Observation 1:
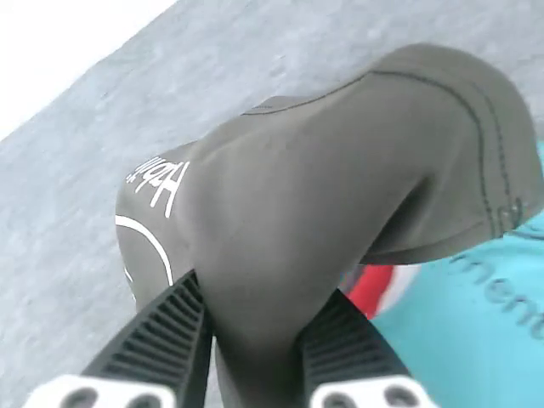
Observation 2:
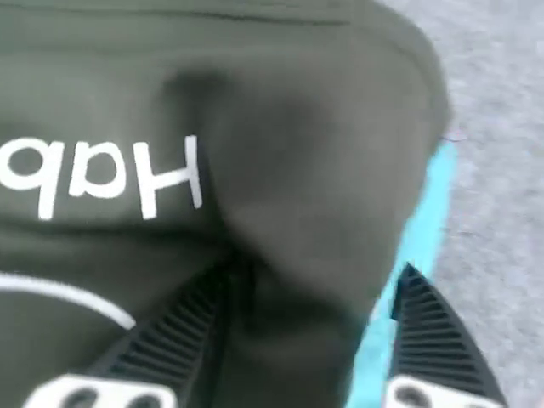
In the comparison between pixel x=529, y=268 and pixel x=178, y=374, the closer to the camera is pixel x=178, y=374.
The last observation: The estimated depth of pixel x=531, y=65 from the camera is 8.7 inches.
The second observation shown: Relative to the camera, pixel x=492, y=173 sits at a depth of 8.3 inches.
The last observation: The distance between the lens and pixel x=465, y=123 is 8.4 inches.
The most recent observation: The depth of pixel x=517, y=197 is 8.3 inches.
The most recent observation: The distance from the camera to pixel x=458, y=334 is 3.8 inches.
